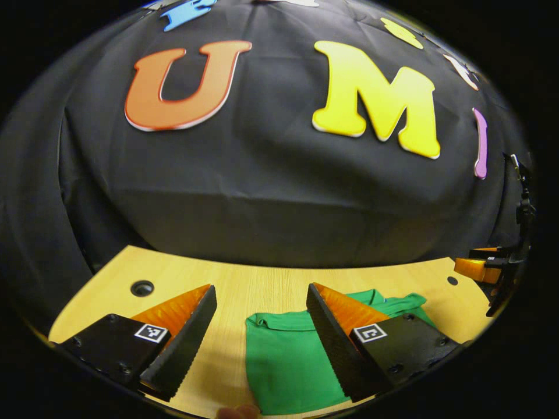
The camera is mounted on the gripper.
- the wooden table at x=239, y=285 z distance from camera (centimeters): 33
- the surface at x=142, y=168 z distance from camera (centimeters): 31
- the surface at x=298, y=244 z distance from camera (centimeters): 40
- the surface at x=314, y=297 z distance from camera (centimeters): 12
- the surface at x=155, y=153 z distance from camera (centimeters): 30
